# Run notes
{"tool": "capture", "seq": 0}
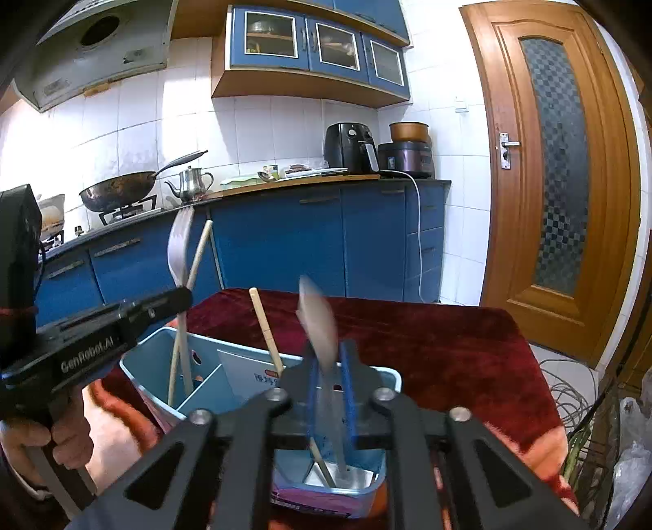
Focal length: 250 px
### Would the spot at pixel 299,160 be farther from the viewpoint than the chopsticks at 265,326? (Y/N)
Y

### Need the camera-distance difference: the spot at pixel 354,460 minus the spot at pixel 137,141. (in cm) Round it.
-59

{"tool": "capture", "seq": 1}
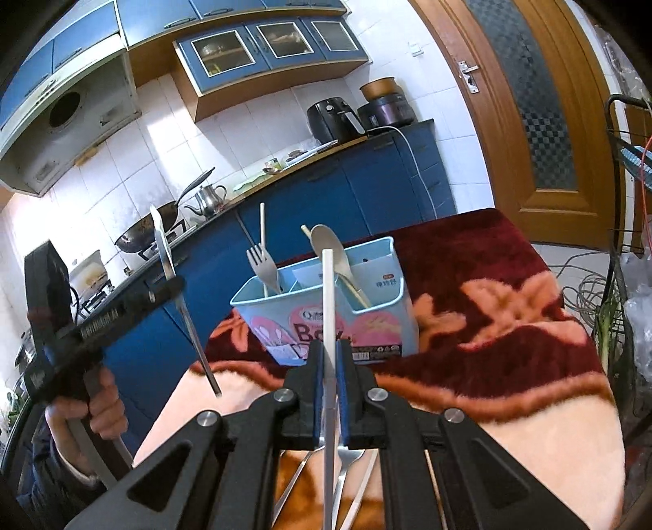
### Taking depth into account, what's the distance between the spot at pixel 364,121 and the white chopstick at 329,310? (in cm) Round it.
149

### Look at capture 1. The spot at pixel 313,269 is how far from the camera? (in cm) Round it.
29

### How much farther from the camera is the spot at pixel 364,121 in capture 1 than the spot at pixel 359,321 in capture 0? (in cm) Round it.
88

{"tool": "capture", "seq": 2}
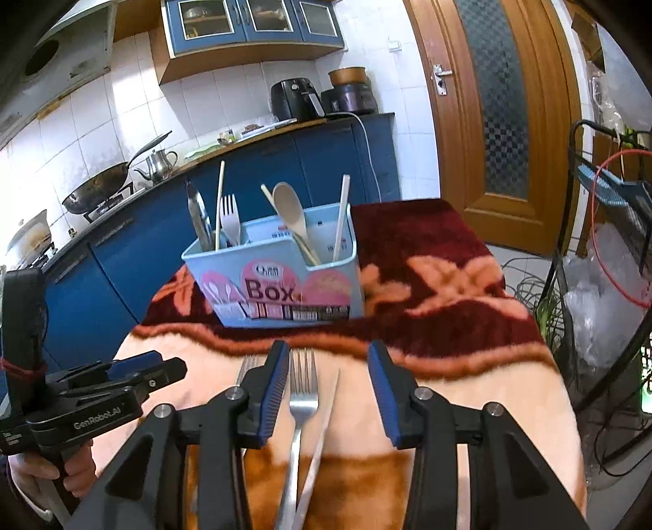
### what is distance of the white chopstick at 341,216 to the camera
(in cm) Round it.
25

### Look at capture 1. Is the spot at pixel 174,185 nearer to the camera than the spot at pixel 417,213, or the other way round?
spot at pixel 174,185

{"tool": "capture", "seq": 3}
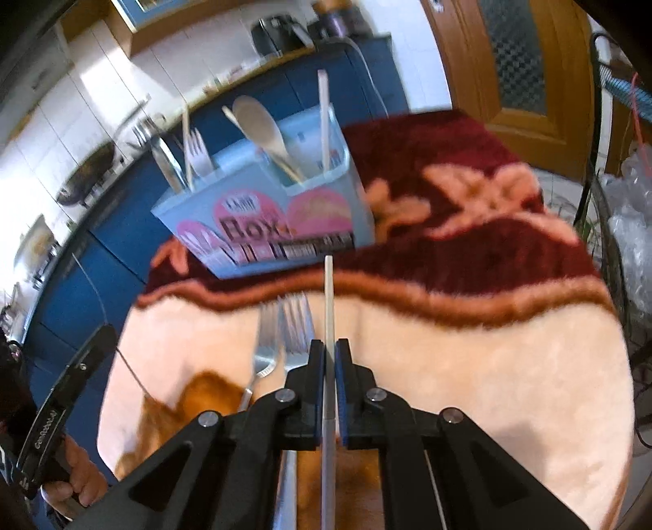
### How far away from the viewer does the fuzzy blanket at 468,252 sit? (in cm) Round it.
16

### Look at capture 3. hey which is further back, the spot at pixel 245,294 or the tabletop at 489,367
spot at pixel 245,294

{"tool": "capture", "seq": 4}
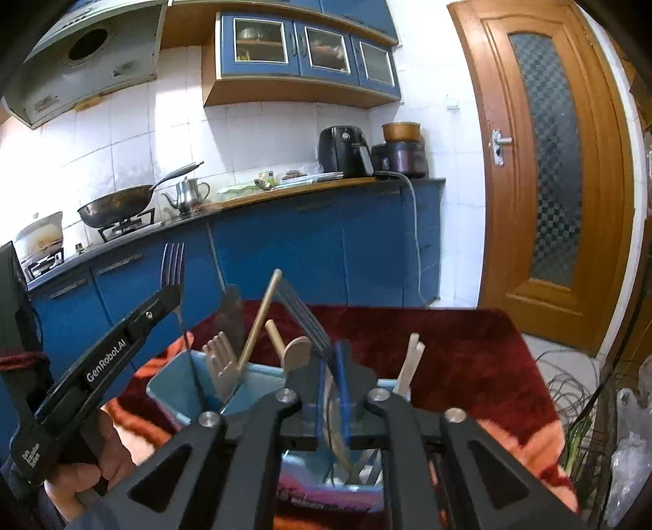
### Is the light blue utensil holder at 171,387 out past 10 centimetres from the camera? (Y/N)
Y

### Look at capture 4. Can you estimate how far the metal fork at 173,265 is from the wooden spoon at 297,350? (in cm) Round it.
12

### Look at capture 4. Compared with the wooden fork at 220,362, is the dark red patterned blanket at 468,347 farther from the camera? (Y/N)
Y

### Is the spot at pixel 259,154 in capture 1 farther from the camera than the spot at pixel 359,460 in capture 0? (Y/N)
Y

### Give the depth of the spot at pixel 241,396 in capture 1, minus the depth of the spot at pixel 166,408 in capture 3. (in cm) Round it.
10

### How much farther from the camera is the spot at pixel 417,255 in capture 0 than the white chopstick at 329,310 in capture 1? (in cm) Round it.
112

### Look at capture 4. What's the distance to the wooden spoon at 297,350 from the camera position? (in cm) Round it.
14

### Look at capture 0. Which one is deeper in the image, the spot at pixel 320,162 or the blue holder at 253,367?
spot at pixel 320,162

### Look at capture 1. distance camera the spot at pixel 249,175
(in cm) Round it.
122

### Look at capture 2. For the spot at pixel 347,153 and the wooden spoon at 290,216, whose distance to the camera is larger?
spot at pixel 347,153

